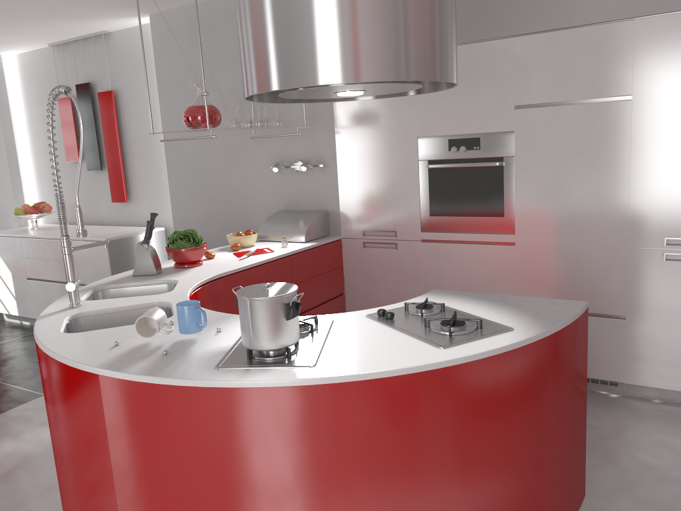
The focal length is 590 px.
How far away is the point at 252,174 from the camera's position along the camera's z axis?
4406mm

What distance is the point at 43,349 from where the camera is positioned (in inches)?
80.2

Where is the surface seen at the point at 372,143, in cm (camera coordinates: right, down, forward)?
(21, -73, 384)

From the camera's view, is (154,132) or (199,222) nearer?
(199,222)

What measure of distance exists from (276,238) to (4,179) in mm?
3774

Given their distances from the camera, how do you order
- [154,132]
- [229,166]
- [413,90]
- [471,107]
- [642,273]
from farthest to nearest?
[154,132]
[229,166]
[471,107]
[642,273]
[413,90]

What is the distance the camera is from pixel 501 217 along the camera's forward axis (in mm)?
3493

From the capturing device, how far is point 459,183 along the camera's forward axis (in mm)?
3586

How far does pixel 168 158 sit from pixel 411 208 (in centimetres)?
219

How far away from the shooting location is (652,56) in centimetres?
294

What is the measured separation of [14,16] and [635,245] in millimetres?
4581

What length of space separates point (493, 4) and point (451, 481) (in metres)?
2.63

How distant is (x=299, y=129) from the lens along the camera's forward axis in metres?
4.11

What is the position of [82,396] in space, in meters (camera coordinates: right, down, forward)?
(-0.82, 0.45, 1.87)

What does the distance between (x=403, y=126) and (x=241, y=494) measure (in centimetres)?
260

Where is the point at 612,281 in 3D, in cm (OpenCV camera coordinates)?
(149, 14, 324)

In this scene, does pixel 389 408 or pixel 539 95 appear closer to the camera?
pixel 389 408

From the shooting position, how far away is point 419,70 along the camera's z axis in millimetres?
1529

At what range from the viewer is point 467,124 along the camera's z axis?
349 cm

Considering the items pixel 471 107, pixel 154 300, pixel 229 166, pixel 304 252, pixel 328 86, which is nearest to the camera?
pixel 328 86

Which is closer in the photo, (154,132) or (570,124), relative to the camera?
(570,124)

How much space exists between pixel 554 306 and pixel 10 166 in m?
5.83

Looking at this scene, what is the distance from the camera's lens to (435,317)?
6.78 ft
